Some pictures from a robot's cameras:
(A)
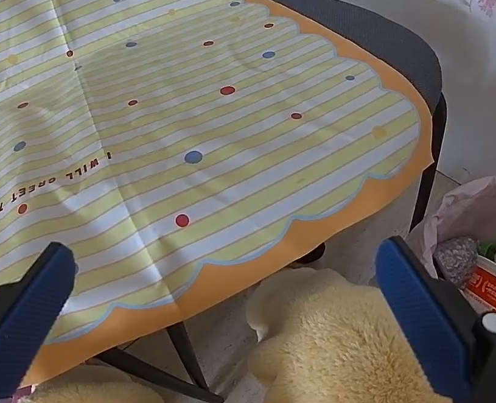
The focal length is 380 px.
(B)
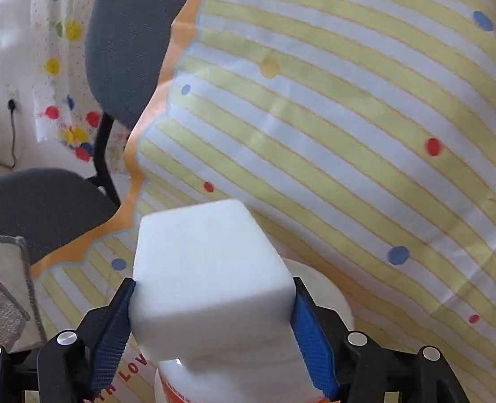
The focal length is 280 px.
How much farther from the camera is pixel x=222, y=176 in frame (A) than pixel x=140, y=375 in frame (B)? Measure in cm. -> 12.9
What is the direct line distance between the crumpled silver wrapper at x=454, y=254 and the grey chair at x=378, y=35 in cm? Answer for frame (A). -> 36.9
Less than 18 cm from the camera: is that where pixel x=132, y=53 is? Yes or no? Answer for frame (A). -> No.
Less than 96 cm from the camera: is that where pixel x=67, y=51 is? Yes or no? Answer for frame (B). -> Yes.
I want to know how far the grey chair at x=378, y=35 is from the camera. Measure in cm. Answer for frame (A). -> 39.6
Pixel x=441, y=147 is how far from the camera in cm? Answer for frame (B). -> 12.4
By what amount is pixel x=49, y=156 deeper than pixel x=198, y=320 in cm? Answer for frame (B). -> 54.8
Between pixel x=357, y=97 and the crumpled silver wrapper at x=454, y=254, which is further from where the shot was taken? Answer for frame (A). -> crumpled silver wrapper at x=454, y=254
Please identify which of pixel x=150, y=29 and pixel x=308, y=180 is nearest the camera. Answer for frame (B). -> pixel x=308, y=180
